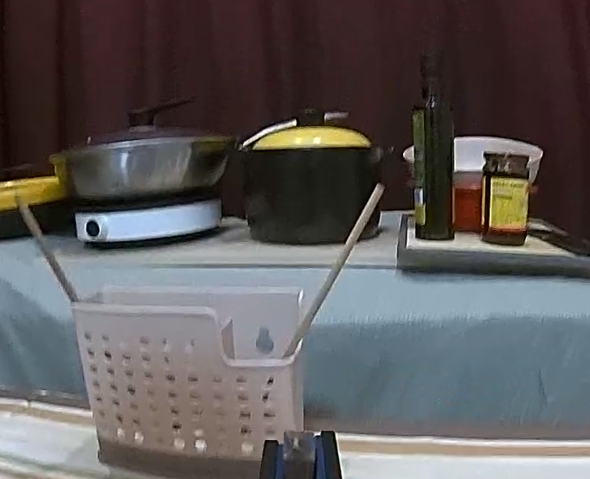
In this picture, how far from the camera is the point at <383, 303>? around 61.3 cm
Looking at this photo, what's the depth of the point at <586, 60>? around 94.0 cm
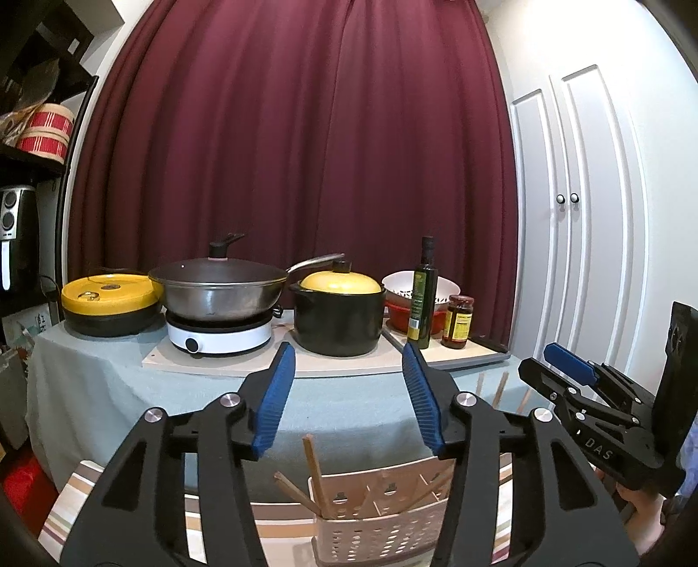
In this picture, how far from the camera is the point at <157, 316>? around 55.9 cm
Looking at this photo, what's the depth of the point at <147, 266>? around 75.9 cm
